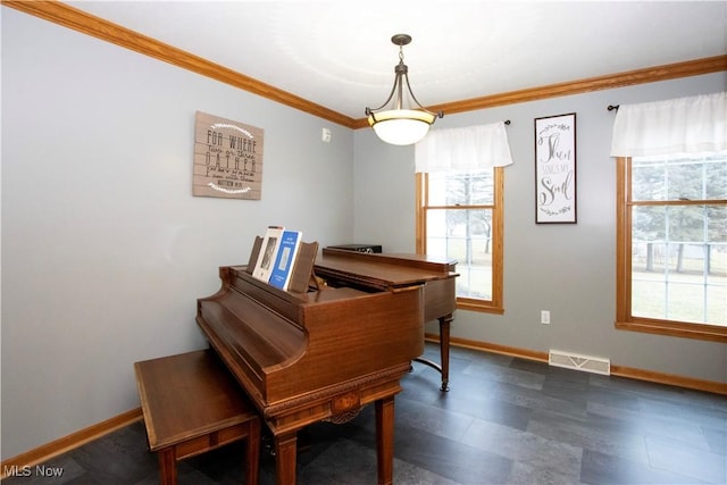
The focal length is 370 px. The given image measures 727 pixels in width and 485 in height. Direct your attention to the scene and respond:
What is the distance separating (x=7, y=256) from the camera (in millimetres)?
1886

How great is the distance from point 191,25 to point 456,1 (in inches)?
61.8

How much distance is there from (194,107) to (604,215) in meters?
3.39

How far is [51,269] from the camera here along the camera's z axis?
2.04 metres

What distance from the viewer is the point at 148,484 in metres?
1.81

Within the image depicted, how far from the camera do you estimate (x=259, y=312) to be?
190 cm

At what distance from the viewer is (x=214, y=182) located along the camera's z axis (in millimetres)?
2795

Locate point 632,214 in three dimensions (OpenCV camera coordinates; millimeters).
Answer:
(2226, -235, 3035)

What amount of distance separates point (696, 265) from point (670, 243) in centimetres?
23

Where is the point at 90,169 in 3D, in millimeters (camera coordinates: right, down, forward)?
(-1610, -428, 2158)

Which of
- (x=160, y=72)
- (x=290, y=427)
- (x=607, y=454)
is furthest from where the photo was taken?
(x=160, y=72)

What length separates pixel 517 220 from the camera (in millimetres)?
3488

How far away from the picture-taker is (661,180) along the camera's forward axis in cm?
295

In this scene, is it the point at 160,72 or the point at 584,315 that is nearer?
the point at 160,72

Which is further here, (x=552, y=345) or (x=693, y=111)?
(x=552, y=345)

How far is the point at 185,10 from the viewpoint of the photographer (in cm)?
208

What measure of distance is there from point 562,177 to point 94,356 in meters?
3.76

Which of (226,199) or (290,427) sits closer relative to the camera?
(290,427)

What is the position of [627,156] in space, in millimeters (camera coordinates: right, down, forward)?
(2143, -701, 2973)

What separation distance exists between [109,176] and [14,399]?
130 centimetres

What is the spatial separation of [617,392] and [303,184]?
3167mm

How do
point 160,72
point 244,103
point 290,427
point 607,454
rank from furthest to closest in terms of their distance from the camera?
point 244,103 → point 160,72 → point 607,454 → point 290,427

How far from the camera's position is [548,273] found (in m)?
3.37
